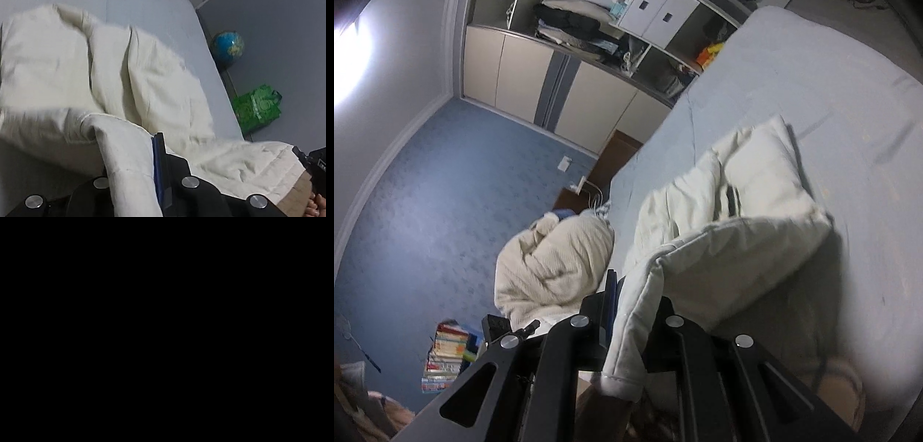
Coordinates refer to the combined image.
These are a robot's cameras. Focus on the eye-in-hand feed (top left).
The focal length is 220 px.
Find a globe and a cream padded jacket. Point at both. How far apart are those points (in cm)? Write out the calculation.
Globe: pixel (228, 46), depth ≈ 169.8 cm
Cream padded jacket: pixel (90, 67), depth ≈ 35.7 cm
Offset across the image ≈ 83.8 cm
Depth offset = 169.8 − 35.7 = 134.1 cm
Distance = √(offset across the image² + depth offset²) = √(83.8² + 134.1²) = 158.1 cm
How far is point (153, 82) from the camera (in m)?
0.384
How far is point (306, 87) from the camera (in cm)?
141.6
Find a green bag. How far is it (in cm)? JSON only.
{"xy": [257, 106], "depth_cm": 152.0}
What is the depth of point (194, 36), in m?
1.027
